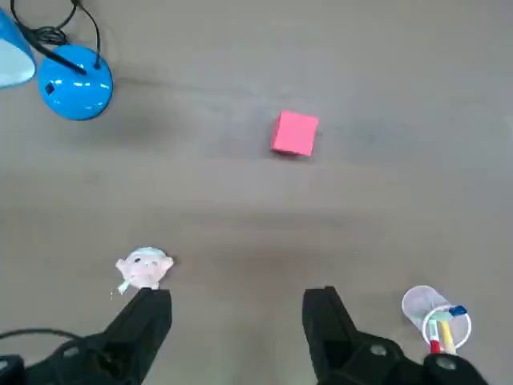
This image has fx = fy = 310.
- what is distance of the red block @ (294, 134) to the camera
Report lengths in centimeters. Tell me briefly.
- From the lens, the red block @ (294, 134) is about 49.4 centimeters away.
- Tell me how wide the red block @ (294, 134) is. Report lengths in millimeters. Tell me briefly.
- The red block @ (294, 134) measures 64 millimeters across.
